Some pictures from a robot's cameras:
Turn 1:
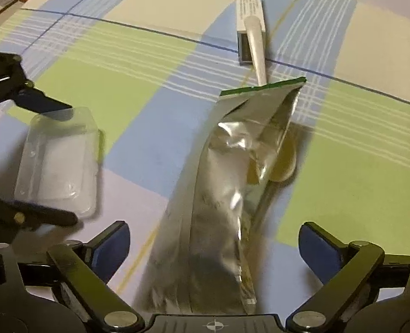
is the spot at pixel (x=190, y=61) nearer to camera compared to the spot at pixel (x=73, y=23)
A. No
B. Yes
B
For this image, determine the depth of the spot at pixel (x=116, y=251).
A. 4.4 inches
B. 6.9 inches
A
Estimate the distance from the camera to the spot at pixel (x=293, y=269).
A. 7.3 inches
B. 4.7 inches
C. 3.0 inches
A
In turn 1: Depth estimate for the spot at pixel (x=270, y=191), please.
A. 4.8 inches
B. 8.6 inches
B
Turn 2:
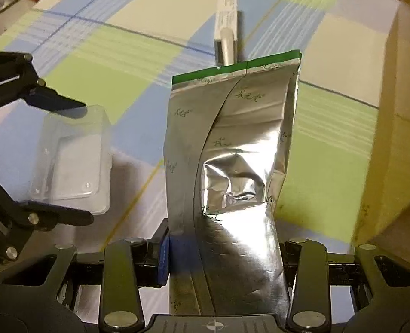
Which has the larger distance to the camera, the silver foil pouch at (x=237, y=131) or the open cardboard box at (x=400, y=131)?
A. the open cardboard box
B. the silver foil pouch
A
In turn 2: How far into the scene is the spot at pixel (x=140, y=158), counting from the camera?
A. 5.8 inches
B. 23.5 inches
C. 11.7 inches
C
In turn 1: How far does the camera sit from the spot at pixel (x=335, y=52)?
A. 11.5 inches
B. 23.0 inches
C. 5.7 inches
A
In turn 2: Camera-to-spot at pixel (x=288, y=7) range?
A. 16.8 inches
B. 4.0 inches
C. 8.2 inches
A
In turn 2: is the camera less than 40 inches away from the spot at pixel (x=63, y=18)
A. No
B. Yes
B
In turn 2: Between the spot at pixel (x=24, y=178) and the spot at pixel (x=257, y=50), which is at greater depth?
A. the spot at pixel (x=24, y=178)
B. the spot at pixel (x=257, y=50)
B
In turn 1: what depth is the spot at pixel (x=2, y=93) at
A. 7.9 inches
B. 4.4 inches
A
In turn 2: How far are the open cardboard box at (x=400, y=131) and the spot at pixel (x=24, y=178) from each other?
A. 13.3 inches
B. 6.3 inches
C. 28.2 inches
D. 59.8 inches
A
